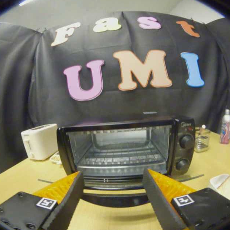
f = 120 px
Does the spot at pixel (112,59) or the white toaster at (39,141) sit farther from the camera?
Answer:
the spot at pixel (112,59)
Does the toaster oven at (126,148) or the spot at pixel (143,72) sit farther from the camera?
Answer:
the spot at pixel (143,72)
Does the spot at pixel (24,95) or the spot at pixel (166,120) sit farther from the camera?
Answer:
the spot at pixel (24,95)
